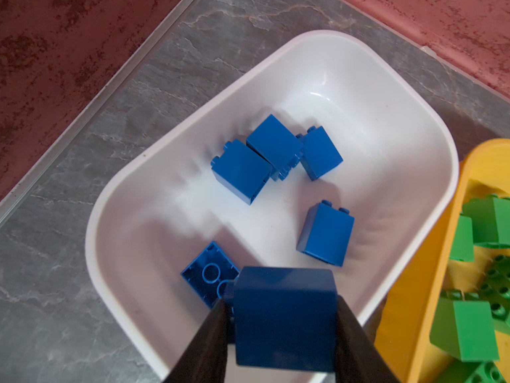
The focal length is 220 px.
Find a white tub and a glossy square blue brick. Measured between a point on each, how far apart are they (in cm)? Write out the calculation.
White tub: pixel (165, 209), depth ≈ 18.9 cm
Glossy square blue brick: pixel (271, 140), depth ≈ 18.9 cm
Gap in the image plane ≈ 10.5 cm
Depth gap = 18.9 - 18.9 = 0.0 cm
Straight-line distance = √(gap in the image plane² + depth gap²) = √(10.5² + 0.0²) = 10.5 cm
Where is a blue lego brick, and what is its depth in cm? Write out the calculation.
Location: (285, 302)
Opposite edges: (234, 317), (335, 321)
Span in pixels = √((335 - 234)² + (321 - 317)²) = 101 px
Physical span ≈ 3.7 cm
Distance from the camera = focal length · physical span / span in pixels = 220 · 3.7 / 101 = 8.1 cm
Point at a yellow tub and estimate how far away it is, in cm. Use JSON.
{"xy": [503, 167], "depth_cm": 20.0}
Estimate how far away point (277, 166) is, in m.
0.18
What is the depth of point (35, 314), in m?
0.17
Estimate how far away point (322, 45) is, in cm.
18.8
